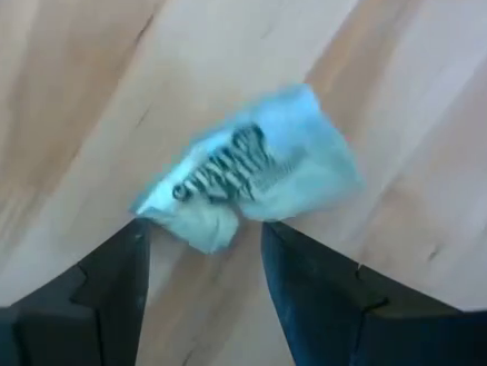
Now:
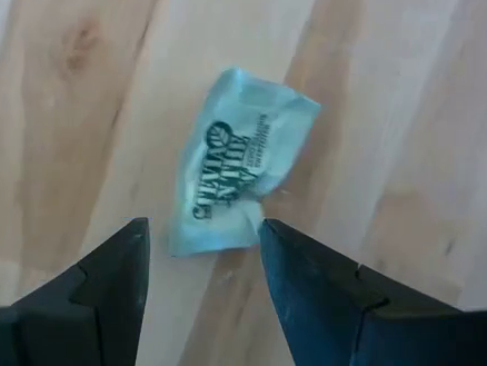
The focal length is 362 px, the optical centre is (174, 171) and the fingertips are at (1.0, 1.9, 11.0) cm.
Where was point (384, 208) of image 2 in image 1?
[385, 204]
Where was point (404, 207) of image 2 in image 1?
[406, 208]
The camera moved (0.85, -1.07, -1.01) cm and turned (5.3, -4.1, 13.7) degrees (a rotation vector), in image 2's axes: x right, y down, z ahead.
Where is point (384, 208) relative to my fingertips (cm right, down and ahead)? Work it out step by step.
Same point in image 1: (385, 204)
Lens distortion: small
With the camera's turn undone = (385, 204) rotated by (-5.3, 4.1, -13.7) degrees = (429, 183)
Shift in x = 429 - 384 = 45 px
Pixels from centre = 429 - 174 = 255 px
Depth = (focal length * move right - pixels from centre * move ahead) / shift = (362 * 0.85 - 255 * (-1.01)) / 45 = (307.7 - (-257.55)) / 45 = 565.25 / 45 = 12.6 cm
Right of the camera = (x - centre x) * depth / focal length = (384 - 174) * 12.6 / 362 = 7.3 cm
Down from the camera = (y - centre y) * depth / focal length = (208 - 171) * 12.6 / 362 = 1.3 cm
From the fingertips = (right, down, depth) - fingertips = (7.3, 1.3, 12.6) - (1.0, 1.9, 11.0) = (6.3, -0.6, 1.6) cm
If I closed now, would that point be between the fingertips? no
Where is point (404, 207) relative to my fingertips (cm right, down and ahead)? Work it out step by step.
Same point in image 1: (406, 208)
Lens distortion: small
With the camera's turn undone = (406, 208) rotated by (-5.3, 4.1, -13.7) degrees = (452, 182)
Shift in x = 452 - 404 = 48 px
Pixels from centre = 452 - 174 = 278 px
Depth = (focal length * move right - pixels from centre * move ahead) / shift = (362 * 0.85 - 278 * (-1.01)) / 48 = (307.7 - (-280.78)) / 48 = 588.48 / 48 = 12.3 cm
Right of the camera = (x - centre x) * depth / focal length = (404 - 174) * 12.3 / 362 = 7.8 cm
Down from the camera = (y - centre y) * depth / focal length = (207 - 171) * 12.3 / 362 = 1.2 cm
From the fingertips = (right, down, depth) - fingertips = (7.8, 1.2, 12.3) - (1.0, 1.9, 11.0) = (6.8, -0.7, 1.3) cm
If I closed now, would that point be between the fingertips? no
